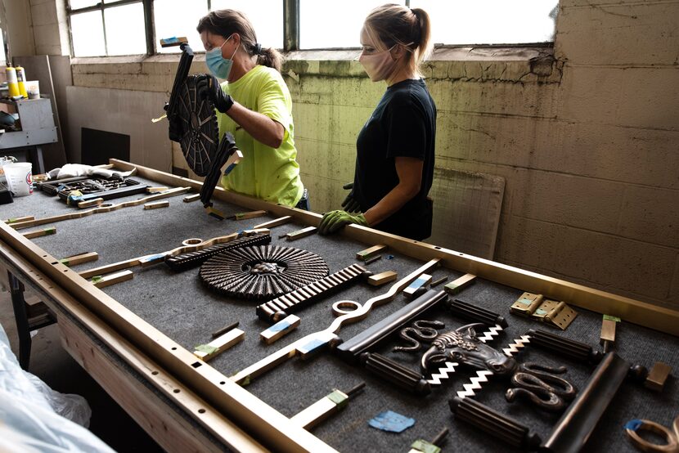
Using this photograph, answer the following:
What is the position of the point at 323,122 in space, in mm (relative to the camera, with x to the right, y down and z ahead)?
(-96, -628, 2887)

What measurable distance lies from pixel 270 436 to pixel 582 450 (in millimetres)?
469

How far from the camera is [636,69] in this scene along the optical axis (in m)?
1.75

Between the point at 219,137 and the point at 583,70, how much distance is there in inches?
57.5

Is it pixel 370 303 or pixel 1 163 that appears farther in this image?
pixel 1 163

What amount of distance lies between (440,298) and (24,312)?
1887 mm

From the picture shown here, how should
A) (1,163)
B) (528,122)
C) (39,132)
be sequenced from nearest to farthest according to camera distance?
(528,122), (1,163), (39,132)

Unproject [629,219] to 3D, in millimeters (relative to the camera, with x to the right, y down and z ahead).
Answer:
(1128, -27, 1864)

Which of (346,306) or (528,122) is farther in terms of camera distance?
(528,122)

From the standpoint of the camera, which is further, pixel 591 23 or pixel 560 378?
pixel 591 23

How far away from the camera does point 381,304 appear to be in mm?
1182

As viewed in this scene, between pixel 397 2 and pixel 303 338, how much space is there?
2.02 m

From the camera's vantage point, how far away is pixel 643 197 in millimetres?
1816

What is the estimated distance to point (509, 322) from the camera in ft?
3.60

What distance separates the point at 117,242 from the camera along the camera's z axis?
5.24 ft

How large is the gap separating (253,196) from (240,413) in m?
1.38

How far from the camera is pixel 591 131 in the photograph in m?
1.90

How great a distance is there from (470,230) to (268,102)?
114 cm

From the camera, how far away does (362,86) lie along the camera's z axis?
2.63 m

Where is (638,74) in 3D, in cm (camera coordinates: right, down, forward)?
(109, -56, 175)

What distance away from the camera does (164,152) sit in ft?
14.1

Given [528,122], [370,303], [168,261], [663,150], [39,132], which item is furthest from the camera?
[39,132]

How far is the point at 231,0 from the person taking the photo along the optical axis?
3.58 metres
